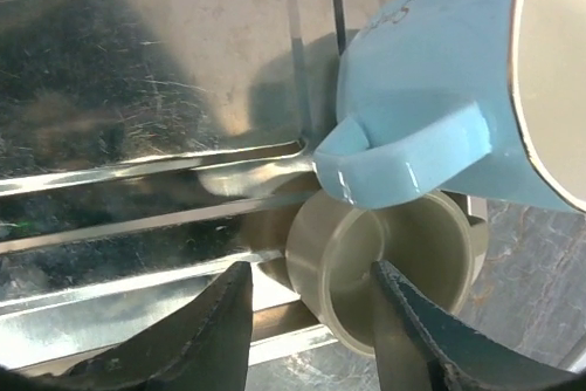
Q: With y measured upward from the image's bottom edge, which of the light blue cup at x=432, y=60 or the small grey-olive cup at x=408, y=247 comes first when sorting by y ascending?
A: the small grey-olive cup
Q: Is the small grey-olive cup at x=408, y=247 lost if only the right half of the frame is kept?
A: no
